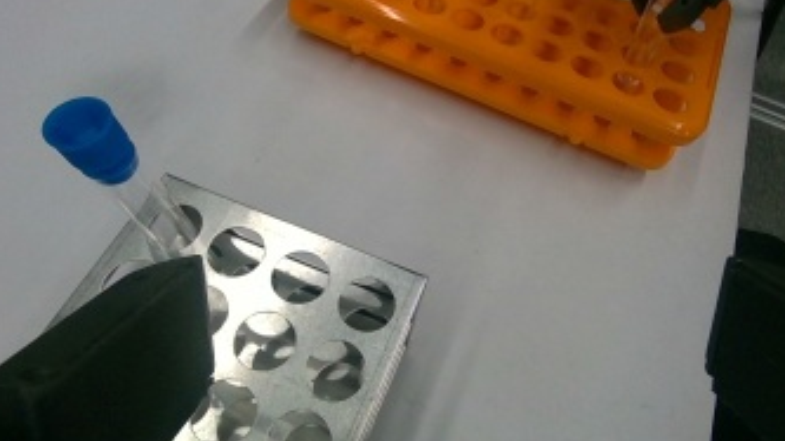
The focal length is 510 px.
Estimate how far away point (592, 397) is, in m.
0.23
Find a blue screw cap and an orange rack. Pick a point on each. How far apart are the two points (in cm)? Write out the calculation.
Blue screw cap: at (83, 133), depth ~ 12.5 cm
Orange rack: at (522, 50), depth ~ 26.4 cm
Gap in the image plane ~ 15.5 cm
Depth gap = 26.4 - 12.5 = 13.9 cm
Distance = sqrt(gap in the image plane**2 + depth gap**2) = sqrt(15.5**2 + 13.9**2) = 20.8 cm
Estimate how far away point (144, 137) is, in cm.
27.4
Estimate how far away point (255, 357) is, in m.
0.16
